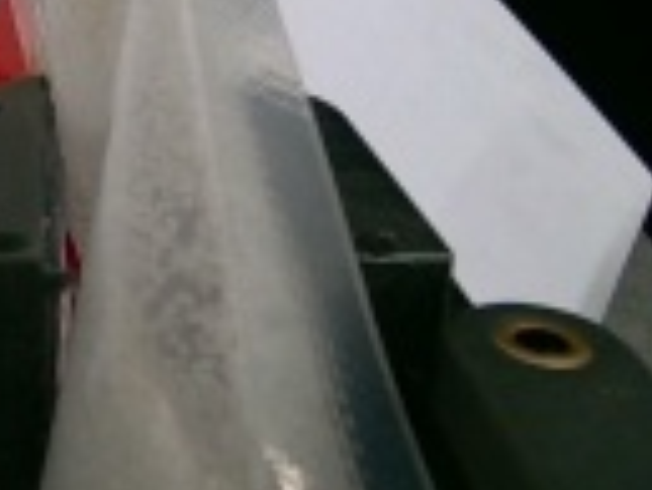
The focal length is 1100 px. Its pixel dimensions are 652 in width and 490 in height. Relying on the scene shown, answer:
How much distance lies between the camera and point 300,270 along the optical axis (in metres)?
0.081

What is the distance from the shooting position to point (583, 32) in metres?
1.079

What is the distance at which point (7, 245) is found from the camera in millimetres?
85

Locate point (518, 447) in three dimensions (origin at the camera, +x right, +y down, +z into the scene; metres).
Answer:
(0.011, 0.012, 0.072)

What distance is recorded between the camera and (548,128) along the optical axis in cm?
48.9

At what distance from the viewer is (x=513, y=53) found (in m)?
0.494

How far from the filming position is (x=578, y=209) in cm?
48.2

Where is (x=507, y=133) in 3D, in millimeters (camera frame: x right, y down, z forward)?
(69, -45, 470)

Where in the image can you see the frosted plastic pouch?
(199, 310)

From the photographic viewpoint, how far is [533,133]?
0.481 m

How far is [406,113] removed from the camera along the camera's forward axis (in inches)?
16.99
